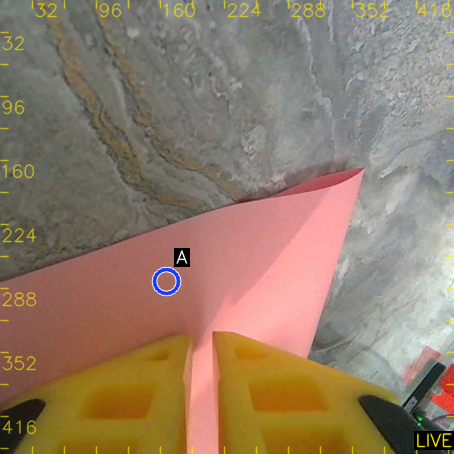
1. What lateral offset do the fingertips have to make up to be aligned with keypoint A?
0.006 metres left
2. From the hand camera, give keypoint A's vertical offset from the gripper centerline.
0.023 metres up
